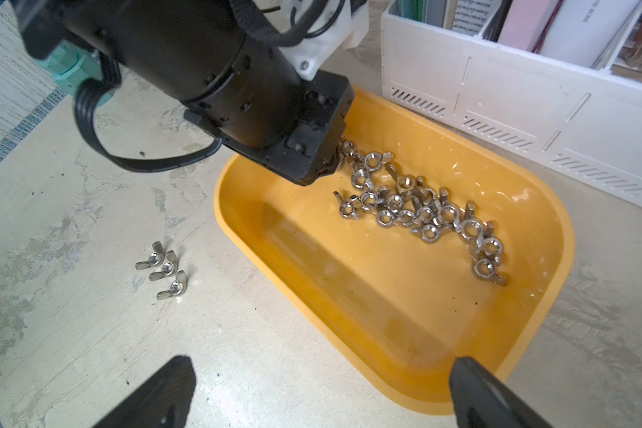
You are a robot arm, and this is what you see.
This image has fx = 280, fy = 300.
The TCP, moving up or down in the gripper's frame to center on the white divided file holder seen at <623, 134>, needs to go 51 mm up.
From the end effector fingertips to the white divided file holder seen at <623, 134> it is 250 mm.
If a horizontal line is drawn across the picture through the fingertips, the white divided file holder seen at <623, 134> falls above it.
